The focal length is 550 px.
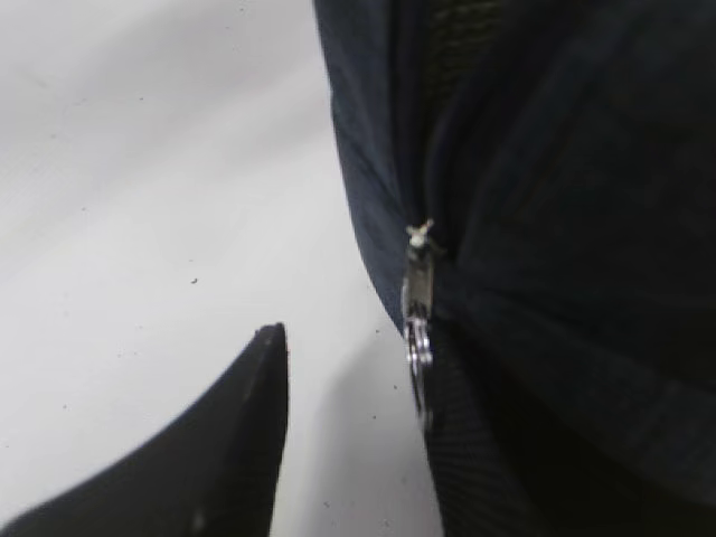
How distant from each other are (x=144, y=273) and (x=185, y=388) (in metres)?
0.06

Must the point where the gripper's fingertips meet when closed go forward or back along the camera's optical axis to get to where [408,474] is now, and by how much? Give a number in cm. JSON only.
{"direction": "forward", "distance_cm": 3.4}

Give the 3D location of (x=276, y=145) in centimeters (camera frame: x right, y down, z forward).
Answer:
(-3.8, -4.6, 24.6)

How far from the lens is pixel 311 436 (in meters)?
0.17

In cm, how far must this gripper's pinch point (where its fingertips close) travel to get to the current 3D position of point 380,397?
5.4

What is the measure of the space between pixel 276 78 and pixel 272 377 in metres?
0.21

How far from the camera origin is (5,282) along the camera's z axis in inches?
8.54

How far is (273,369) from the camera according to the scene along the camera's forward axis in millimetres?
103

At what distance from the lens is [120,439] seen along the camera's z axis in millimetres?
170

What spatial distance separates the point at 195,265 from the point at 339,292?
5.9 centimetres

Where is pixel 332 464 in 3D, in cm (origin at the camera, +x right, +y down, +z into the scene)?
(-0.8, 6.3, 16.0)

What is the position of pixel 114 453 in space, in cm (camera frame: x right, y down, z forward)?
(-7.4, 6.2, 16.7)

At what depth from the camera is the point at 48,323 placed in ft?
0.66

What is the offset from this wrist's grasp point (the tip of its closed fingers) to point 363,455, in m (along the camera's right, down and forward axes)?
(0.002, 0.035, 0.039)

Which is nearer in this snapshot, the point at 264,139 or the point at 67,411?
the point at 67,411

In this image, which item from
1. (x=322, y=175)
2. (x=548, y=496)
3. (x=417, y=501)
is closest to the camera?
(x=548, y=496)

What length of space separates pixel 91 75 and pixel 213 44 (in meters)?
0.07

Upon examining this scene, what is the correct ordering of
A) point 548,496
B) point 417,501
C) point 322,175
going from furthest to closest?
point 322,175 > point 417,501 > point 548,496

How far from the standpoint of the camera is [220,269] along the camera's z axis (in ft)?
0.68

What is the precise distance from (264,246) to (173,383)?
0.06 metres

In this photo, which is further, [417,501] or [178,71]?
[178,71]

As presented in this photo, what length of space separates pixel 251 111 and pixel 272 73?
0.03 metres

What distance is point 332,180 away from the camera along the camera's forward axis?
0.749 ft

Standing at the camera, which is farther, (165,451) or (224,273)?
(224,273)

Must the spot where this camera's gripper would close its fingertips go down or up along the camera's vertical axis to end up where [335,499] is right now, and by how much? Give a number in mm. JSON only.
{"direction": "down", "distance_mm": 45}

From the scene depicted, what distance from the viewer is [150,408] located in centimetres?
17.5

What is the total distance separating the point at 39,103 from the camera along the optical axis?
0.959 feet
